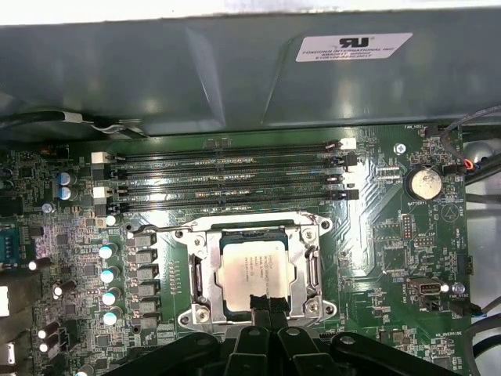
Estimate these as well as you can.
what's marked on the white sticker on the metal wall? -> it has a bold black logo that looks like a backwards r joined to a u, with small lines of text under it.
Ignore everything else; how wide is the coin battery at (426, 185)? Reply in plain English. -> 2.4 cm or so.
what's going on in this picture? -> a black gripper is reaching over a green circuit board with a processor in its socket, inside a metal case.
